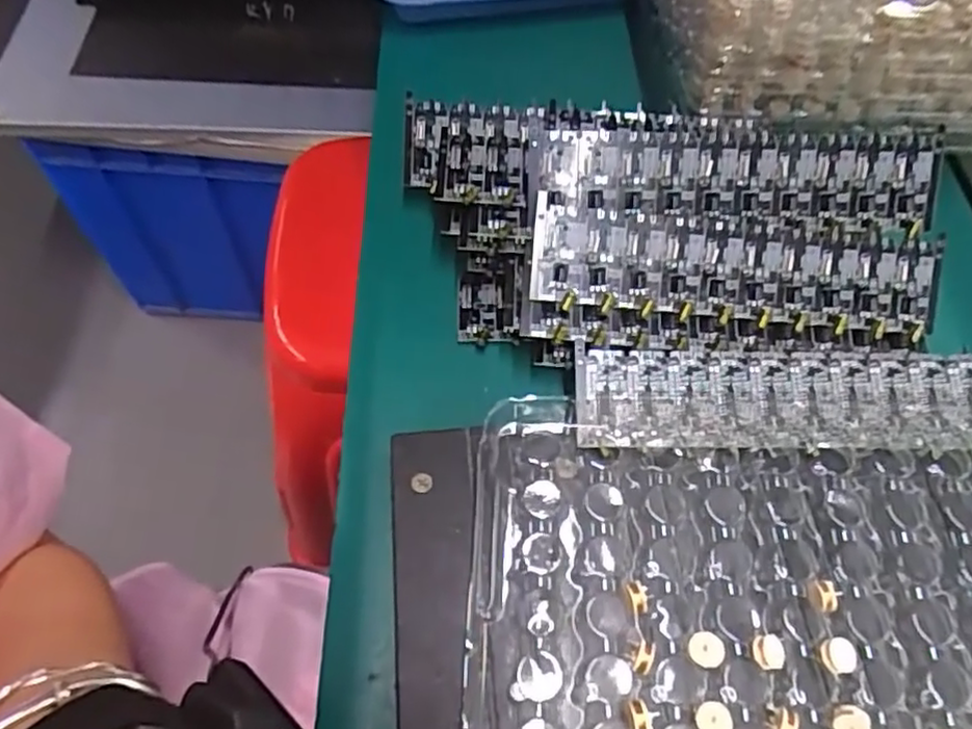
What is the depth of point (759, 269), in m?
0.271
